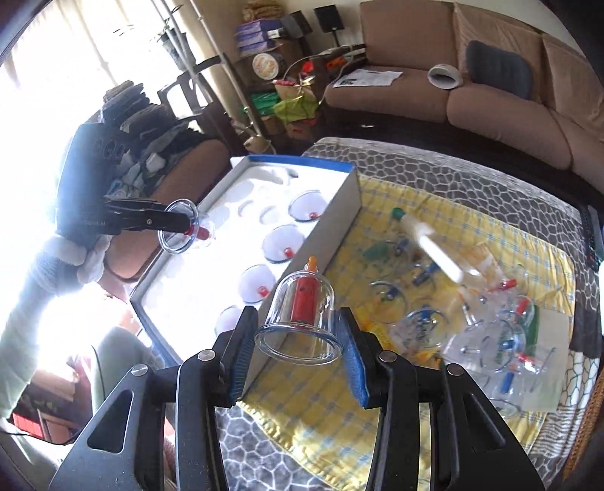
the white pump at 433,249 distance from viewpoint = 10.9 in
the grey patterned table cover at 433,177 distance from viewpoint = 17.3 in
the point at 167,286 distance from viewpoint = 14.9 in
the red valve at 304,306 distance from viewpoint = 4.7 in
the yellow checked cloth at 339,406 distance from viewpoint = 10.4 in
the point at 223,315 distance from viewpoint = 12.1 in
